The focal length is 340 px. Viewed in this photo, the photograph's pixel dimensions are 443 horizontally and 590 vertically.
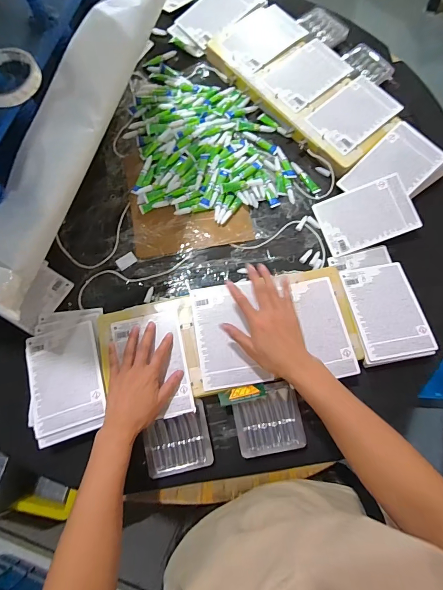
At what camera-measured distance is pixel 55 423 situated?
53.5cm

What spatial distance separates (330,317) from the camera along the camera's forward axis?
1.868 ft

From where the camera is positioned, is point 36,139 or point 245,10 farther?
point 245,10

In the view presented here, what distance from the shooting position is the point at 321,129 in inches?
26.27

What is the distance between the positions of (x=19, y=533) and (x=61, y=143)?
2.635ft

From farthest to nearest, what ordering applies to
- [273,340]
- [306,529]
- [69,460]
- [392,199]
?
[392,199] → [69,460] → [273,340] → [306,529]

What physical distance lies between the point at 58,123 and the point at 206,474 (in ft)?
1.97

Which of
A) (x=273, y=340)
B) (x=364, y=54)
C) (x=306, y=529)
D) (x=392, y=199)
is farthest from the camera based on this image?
(x=364, y=54)

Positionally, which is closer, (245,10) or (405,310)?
(405,310)

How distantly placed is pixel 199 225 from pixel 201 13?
1.723 ft

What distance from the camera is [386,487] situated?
0.38 metres

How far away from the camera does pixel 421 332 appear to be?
1.849ft

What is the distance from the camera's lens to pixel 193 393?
545 mm

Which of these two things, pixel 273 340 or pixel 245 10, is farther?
pixel 245 10

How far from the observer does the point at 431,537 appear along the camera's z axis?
334 mm

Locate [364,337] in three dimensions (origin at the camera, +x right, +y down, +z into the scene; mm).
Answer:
(242, 72, 569)

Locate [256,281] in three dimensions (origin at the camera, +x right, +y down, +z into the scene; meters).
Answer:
(0.053, -0.020, 0.512)

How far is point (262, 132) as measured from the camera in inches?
28.26

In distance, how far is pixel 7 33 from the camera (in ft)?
1.76

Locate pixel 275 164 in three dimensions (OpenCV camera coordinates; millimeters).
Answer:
(110, -266, 686)

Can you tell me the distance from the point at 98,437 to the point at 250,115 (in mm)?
685

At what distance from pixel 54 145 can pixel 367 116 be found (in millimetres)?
585

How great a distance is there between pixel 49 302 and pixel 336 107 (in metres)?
0.68
